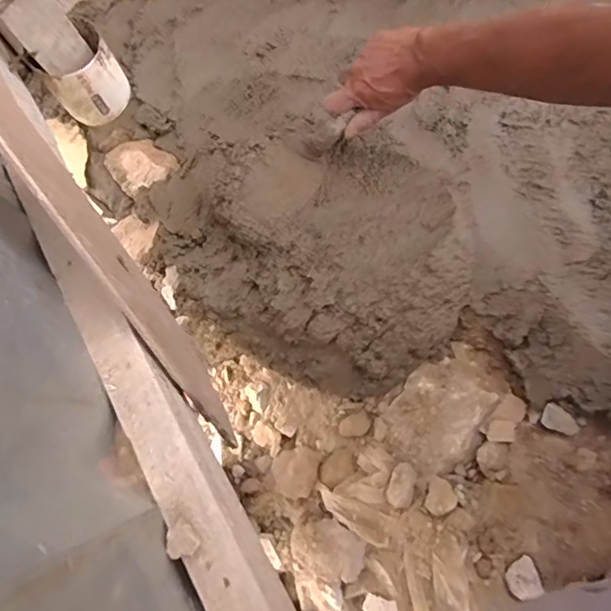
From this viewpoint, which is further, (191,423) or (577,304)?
(577,304)

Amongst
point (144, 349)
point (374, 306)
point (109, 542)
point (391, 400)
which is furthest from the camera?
point (391, 400)

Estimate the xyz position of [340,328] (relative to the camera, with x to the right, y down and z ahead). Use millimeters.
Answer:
(37, 21, 535)

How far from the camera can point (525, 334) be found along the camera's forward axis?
0.57m

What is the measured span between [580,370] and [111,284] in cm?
49.2

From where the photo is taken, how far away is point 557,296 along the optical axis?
56.6 cm

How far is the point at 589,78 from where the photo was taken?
0.32 m

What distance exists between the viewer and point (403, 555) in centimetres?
55.7

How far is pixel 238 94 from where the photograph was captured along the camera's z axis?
2.097 feet

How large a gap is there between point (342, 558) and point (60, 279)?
1.269 ft

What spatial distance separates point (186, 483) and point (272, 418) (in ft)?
0.65

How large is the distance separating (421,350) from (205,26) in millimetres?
531

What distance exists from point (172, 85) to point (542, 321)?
0.55 meters

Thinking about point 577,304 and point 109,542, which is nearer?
point 109,542

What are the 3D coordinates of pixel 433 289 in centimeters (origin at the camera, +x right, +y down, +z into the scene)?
(13.7, -1.9, 53.5)

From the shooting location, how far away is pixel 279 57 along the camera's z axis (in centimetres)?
65.3

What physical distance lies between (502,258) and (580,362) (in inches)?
5.46

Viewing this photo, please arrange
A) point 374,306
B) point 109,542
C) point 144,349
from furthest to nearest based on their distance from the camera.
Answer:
point 374,306 > point 144,349 > point 109,542

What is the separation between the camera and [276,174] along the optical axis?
575 mm

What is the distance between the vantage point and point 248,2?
68.9 cm

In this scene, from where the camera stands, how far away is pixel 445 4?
65.9 centimetres

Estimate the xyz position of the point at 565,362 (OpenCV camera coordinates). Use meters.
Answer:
(0.289, 0.059, 0.562)

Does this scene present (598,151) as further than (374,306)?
Yes
